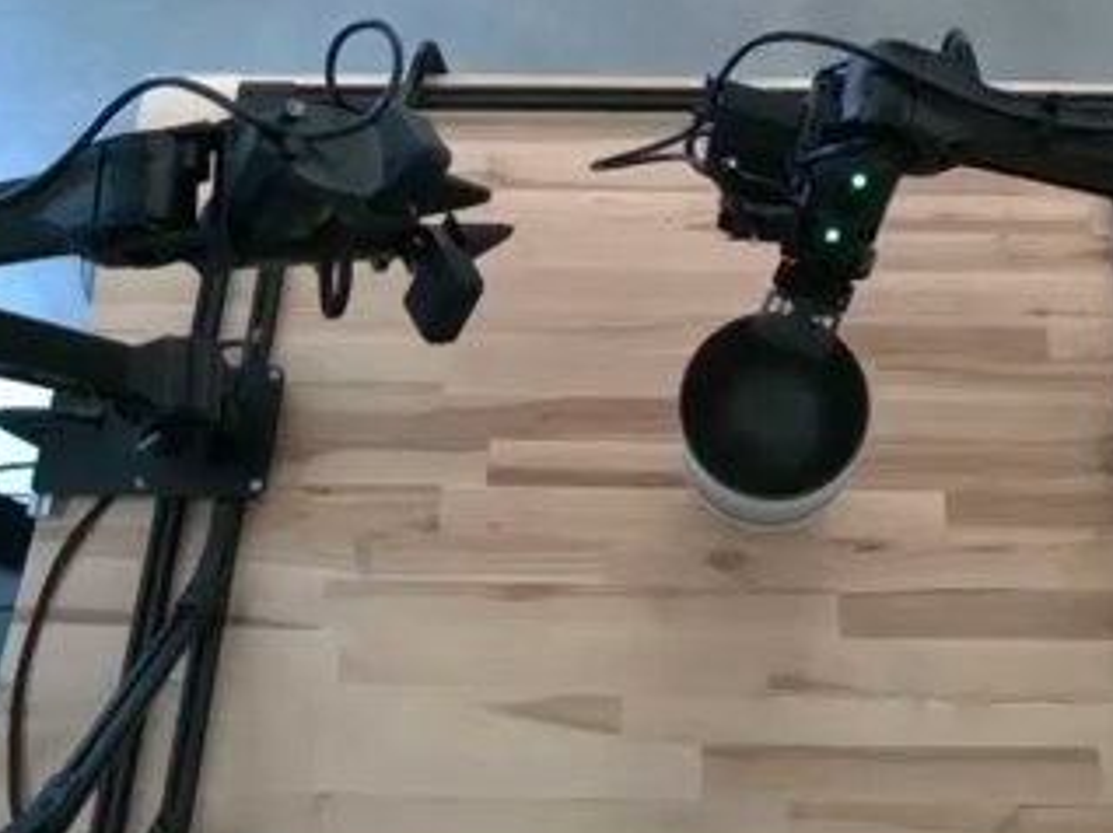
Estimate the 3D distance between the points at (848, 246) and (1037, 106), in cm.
16.7
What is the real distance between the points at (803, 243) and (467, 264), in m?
0.237
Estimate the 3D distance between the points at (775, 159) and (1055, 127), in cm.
17.4
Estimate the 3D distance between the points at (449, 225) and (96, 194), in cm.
21.6
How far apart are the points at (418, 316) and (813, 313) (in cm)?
26.8
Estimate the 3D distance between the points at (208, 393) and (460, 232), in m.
0.318
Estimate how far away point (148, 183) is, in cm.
63.7
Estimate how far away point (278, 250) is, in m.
0.692
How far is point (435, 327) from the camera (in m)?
0.732
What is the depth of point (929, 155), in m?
0.672
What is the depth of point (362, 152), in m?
0.651
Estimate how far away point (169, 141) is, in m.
0.655
